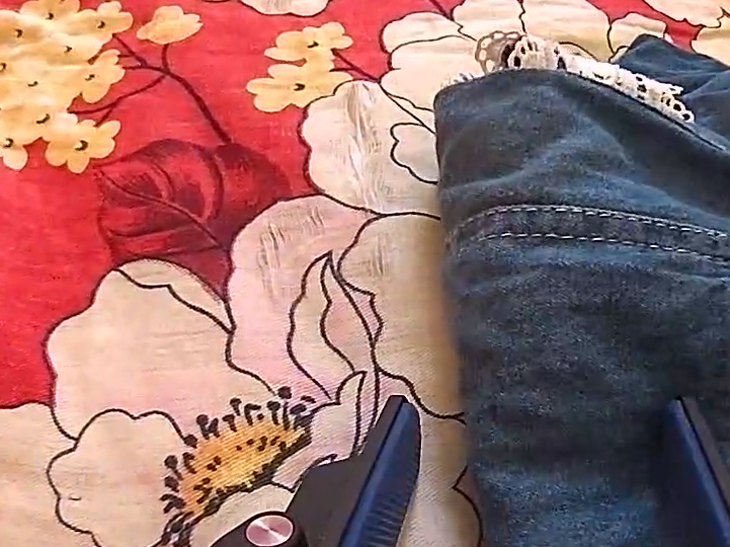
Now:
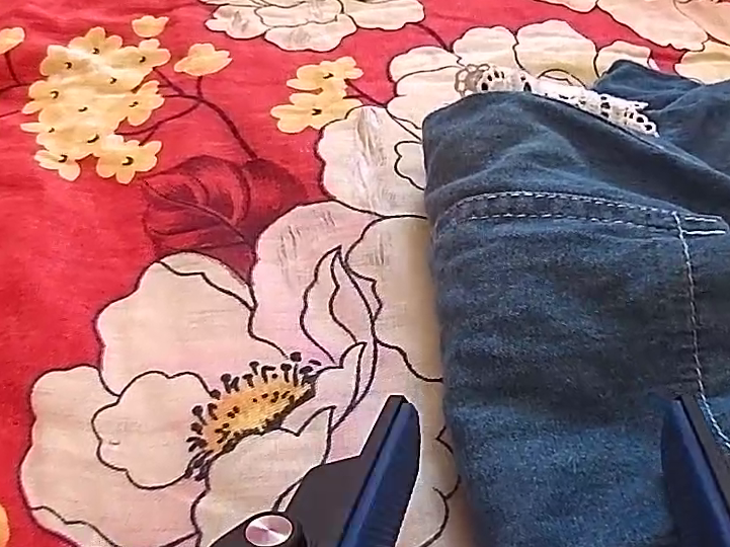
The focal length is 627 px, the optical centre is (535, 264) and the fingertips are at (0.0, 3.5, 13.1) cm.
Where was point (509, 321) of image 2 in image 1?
[556, 374]
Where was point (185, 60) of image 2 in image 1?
[150, 25]
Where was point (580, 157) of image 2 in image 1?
[630, 158]
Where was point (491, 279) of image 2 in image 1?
[532, 318]
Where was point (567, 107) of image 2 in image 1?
[610, 92]
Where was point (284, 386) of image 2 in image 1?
[272, 430]
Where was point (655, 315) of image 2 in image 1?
[712, 373]
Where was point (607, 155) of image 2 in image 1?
[661, 155]
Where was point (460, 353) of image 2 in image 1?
[495, 407]
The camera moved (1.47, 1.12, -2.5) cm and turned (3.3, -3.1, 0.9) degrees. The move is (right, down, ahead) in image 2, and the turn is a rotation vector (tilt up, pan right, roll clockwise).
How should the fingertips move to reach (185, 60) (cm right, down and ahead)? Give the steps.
Same point in image 1: (150, 25)
Lens distortion: too large to triangulate
Depth ≈ 20.7 cm
Right of the camera ≈ -13.6 cm
Down from the camera ≈ -8.0 cm
From the fingertips = (right, down, depth) - fingertips = (-13.6, -8.0, 20.7) - (0.0, 3.5, 13.1) = (-13.6, -11.5, 7.6) cm
Is that point where the fingertips would close? no
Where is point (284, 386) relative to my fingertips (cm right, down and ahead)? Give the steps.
Same point in image 1: (272, 430)
Lens distortion: large, but it mostly cancels out here
With the camera's turn undone = (272, 430) rotated by (-3.3, 3.1, -0.9) degrees = (310, 469)
Shift in y = 469 - 386 = 83 px
Pixels from centre = 469 - 264 = 205 px
Depth = (focal length * move down - pixels from centre * move ahead) / shift = (627 * 1.12 - 205 * (-2.5)) / 83 = (702.24 - (-512.5)) / 83 = 1214.74 / 83 = 14.6 cm
Right of the camera ≈ -6.3 cm
Down from the camera ≈ 3.0 cm
From the fingertips = (right, down, depth) - fingertips = (-6.3, 3.0, 14.6) - (0.0, 3.5, 13.1) = (-6.3, -0.5, 1.5) cm
Is that point where the fingertips would close? no
